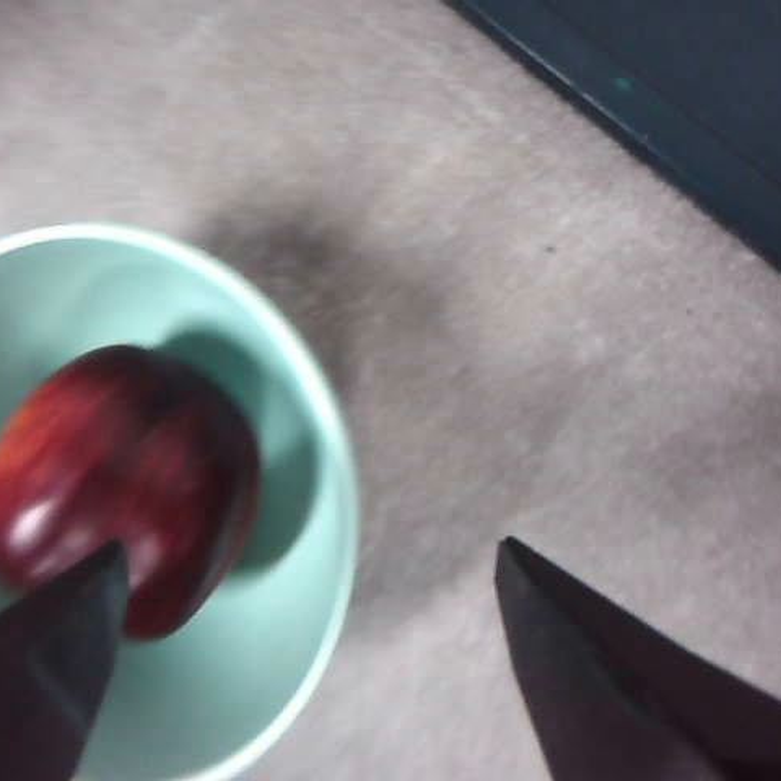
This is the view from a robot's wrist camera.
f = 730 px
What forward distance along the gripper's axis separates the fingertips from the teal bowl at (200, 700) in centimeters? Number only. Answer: 3.1
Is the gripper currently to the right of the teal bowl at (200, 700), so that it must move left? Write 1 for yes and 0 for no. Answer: 1
